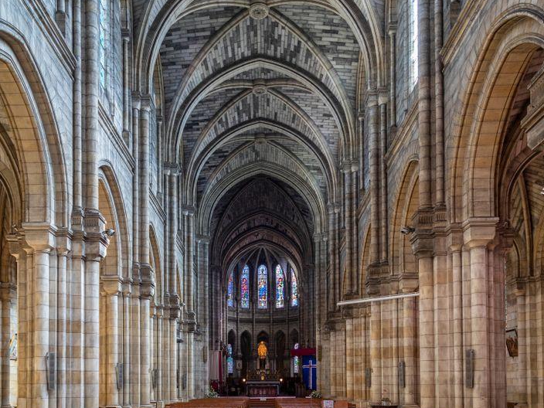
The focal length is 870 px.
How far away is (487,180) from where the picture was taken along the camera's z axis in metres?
20.9

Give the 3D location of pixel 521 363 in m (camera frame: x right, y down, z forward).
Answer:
(9.79, 6.25, 34.49)

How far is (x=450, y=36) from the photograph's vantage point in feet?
74.1

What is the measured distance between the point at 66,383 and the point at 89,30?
9795mm

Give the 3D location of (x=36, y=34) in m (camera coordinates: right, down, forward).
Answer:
(-5.37, -3.87, 19.83)

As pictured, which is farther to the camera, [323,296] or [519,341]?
[323,296]

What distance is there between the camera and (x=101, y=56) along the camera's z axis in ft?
92.5

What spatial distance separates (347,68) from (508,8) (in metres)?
25.4

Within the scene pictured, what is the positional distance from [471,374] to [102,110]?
44.5 feet

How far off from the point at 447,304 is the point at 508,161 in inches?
161

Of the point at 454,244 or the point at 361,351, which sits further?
the point at 361,351

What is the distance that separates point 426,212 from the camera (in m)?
23.1

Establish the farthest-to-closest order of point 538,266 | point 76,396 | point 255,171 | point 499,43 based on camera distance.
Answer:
point 255,171 > point 538,266 > point 76,396 > point 499,43

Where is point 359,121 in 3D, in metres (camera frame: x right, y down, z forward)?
(4.27, -4.01, 42.75)

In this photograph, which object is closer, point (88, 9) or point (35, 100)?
point (35, 100)

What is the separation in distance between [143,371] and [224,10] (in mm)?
16915

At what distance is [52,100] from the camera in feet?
68.9

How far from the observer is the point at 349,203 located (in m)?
46.1

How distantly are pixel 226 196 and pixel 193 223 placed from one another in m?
10.9

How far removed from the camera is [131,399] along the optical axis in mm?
33056

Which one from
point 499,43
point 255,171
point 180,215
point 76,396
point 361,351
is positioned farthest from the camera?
point 255,171

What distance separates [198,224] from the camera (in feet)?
203

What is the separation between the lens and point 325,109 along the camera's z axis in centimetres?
5057
